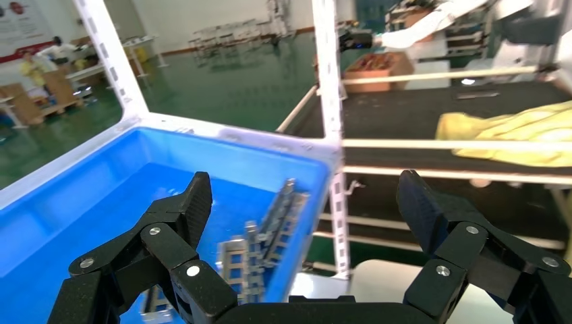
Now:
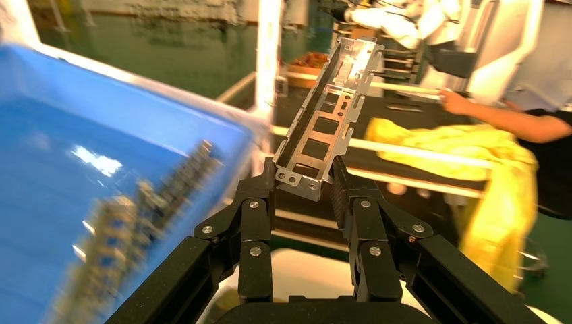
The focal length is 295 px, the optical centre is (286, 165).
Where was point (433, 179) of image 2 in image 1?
[524, 171]
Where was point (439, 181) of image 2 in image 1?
[532, 172]
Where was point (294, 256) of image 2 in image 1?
[380, 266]
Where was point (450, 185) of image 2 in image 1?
[546, 175]
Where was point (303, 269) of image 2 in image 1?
[390, 279]
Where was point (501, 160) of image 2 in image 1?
out of view
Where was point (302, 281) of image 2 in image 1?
[391, 291]
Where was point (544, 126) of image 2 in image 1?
out of view
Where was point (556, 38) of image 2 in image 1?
out of view
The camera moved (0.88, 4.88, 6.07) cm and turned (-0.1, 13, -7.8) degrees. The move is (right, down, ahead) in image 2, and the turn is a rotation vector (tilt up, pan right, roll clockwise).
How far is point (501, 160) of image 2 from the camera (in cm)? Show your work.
Match in image 1: out of view, so can't triangulate
Depth: about 93.3 cm
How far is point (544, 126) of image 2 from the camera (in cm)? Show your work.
Match in image 1: out of view, so can't triangulate
Depth: about 103.5 cm
